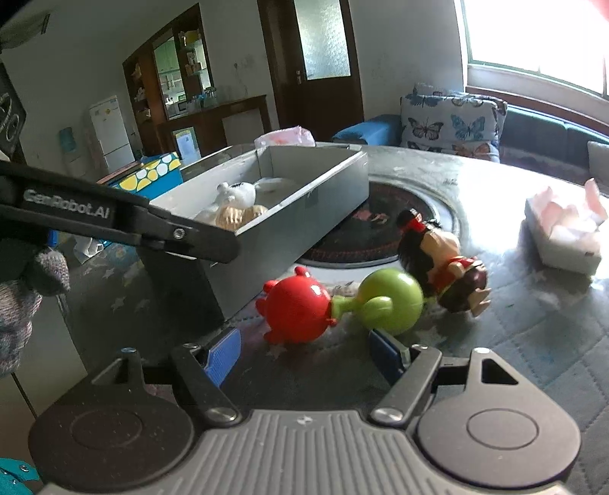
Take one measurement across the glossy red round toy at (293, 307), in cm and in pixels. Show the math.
Real size ≈ 4.6 cm
Endpoints: (286, 278), (303, 342)
Apparent size = √((303 - 286)² + (342 - 278)²) = 66 px
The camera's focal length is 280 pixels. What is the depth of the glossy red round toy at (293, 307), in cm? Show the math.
Depth = focal length × real size / apparent size = 280 × 4.6 / 66 = 19.5 cm
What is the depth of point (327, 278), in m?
0.271
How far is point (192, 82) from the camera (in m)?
2.768
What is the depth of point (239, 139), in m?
2.762
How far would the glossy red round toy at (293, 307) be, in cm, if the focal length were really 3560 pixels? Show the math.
Depth = focal length × real size / apparent size = 3560 × 4.6 / 66 = 248.1 cm
